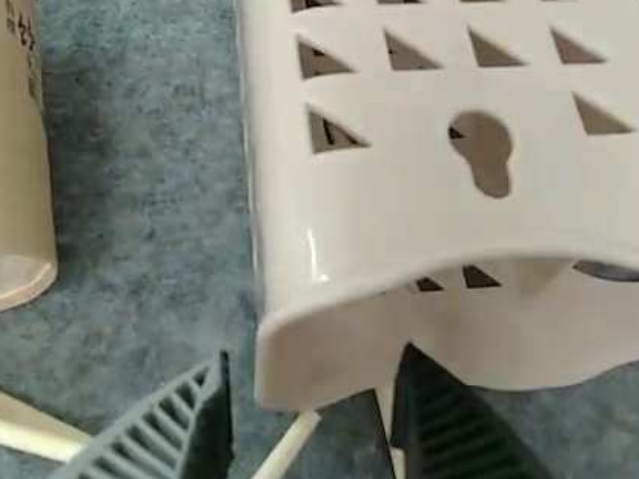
Q: ok so the surface at (148,344) and the surface at (541,246), which one is further away from the camera in this shot
A: surface at (148,344)
Q: Estimate the camera's range to the surface at (625,286). I need it in m. A rough figure will do. Digits only.
A: 0.18
Q: what is distance of the surface at (66,11) to the camera
I need it in m. A rough figure will do. Digits only.
A: 0.19
Q: Kindly provide the distance between the surface at (441,344) and the surface at (66,11). I need it in m. A rough figure will do. Digits only.
A: 0.13
Q: How far does the surface at (223,317) lie from the point of view of this shot in m? A rough figure will do. Digits only.
A: 0.17
Q: Range to the surface at (152,467) in m? A rough figure will do. Digits only.
A: 0.10
Q: Not the pixel distance, the real one: how far is the surface at (152,467) from the surface at (148,344) in m? A rough figure will do. Digits only.
A: 0.08
